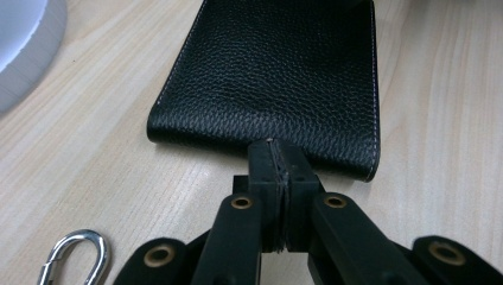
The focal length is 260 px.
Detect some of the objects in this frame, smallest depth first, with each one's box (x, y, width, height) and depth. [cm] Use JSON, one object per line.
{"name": "silver metal carabiner", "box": [38, 229, 71, 56], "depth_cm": 9.9}
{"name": "black leather wallet", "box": [147, 0, 233, 180], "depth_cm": 12.2}
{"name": "white round container", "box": [0, 0, 66, 113], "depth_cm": 13.3}

